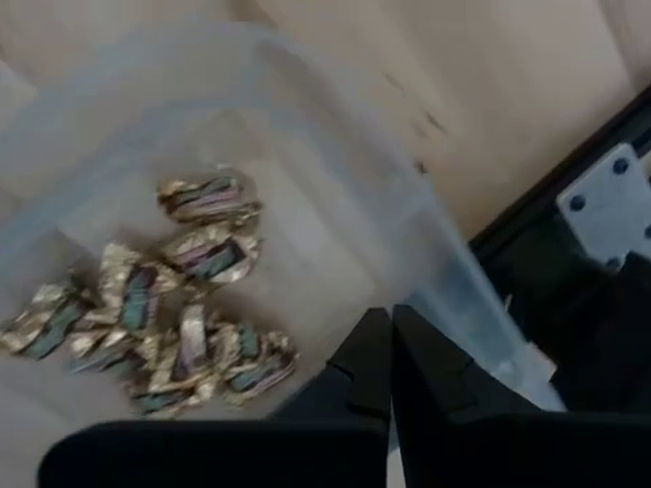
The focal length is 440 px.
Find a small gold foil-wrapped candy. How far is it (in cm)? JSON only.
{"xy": [27, 338], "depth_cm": 20.2}
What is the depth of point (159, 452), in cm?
3.6
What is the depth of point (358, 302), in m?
0.26
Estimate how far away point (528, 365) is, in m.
0.31
